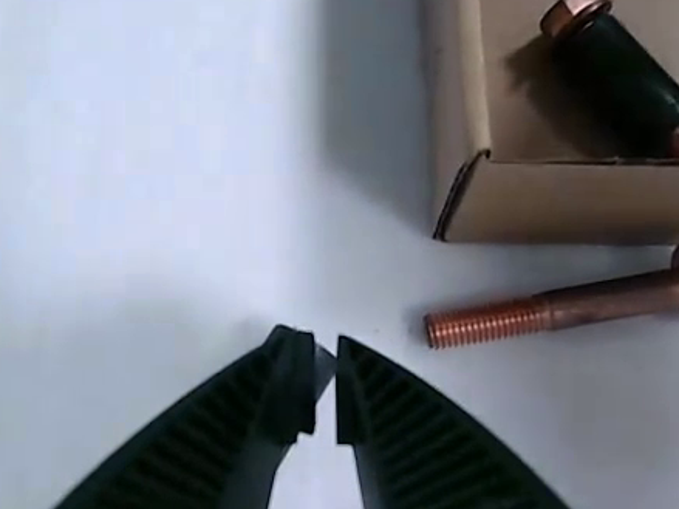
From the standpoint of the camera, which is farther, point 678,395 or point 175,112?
point 175,112

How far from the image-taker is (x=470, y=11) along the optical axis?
145 mm

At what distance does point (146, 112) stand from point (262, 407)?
4.58 inches

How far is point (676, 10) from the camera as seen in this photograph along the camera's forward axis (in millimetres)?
207

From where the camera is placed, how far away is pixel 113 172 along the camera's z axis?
191mm

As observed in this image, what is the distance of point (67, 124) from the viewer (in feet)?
0.642

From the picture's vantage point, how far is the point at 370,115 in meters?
0.198

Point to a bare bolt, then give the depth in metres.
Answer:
(579,304), 0.166 metres

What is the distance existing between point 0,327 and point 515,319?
4.99 inches

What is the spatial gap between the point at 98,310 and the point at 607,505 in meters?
0.132

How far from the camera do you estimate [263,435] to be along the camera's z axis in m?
0.109

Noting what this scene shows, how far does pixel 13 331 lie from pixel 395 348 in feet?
0.312

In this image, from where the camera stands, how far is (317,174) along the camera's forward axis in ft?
0.626

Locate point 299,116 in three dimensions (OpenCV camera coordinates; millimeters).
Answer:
(-11, -39, 197)

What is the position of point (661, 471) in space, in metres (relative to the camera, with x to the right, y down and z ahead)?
(0.076, 0.051, 0.165)

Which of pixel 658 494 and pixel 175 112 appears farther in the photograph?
pixel 175 112

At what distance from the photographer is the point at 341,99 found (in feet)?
0.653
